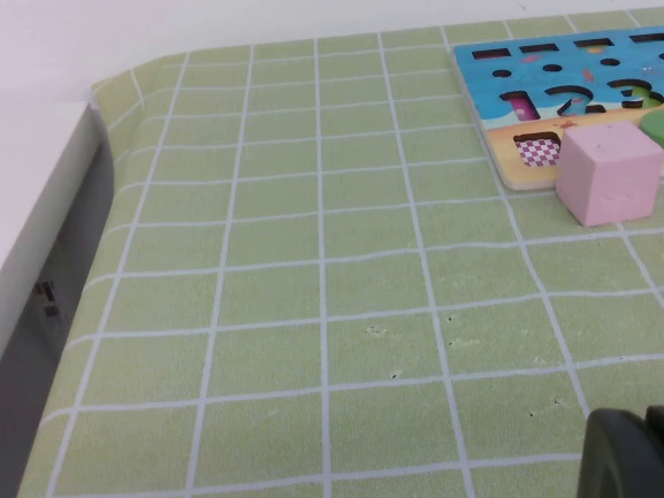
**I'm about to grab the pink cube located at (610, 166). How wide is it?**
Looks like 48 millimetres.

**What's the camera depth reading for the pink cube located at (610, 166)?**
That's 319 millimetres.

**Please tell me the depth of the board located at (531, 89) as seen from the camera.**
Roughly 449 millimetres from the viewpoint.

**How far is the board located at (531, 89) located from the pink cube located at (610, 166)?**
Best guess: 148 millimetres.

